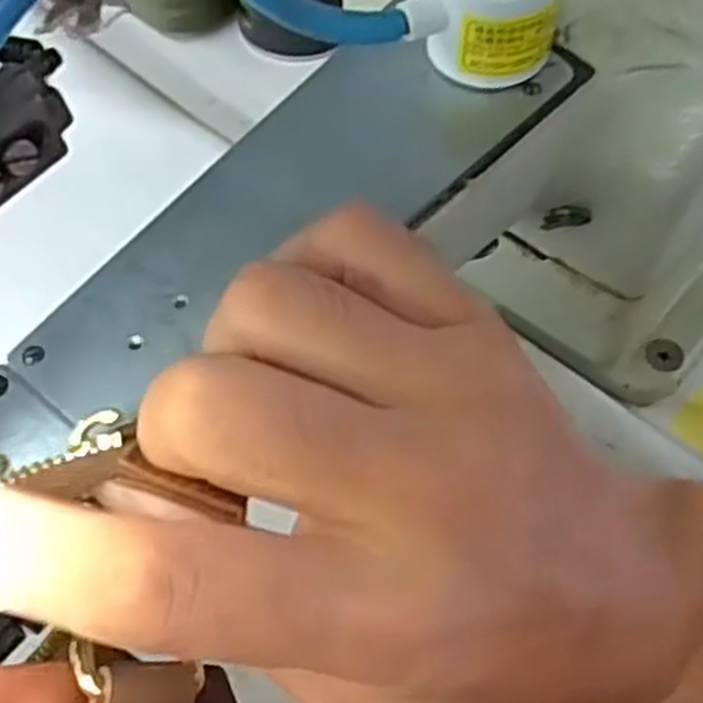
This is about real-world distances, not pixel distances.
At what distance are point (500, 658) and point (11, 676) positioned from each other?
94 millimetres

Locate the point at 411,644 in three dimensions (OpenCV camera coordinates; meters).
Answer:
(0.010, 0.049, 0.152)

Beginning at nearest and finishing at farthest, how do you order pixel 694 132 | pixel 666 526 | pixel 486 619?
pixel 486 619
pixel 666 526
pixel 694 132

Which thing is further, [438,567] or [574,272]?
[574,272]

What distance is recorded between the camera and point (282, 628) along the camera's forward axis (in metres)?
0.140

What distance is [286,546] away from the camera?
0.474ft

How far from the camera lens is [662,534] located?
20.5cm

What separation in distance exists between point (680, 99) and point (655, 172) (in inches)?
0.92

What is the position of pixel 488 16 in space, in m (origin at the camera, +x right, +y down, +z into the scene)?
(0.036, -0.087, 0.240)

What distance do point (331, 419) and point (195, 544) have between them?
0.110ft

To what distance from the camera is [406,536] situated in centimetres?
15.4

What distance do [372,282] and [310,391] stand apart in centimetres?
3.0

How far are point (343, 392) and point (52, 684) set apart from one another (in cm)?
8.3

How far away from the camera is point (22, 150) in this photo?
17.7cm

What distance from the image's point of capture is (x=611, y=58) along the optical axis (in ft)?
0.901

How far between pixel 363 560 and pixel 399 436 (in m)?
0.023

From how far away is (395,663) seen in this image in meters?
0.152

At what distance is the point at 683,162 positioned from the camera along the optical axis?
278 millimetres

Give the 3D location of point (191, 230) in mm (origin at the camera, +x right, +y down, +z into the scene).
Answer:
(-41, -31, 238)

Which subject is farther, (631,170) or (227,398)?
(631,170)

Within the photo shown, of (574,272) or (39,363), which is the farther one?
(574,272)

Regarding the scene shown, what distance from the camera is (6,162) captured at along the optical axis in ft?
0.574

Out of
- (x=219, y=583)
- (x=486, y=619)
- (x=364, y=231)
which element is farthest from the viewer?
(x=364, y=231)
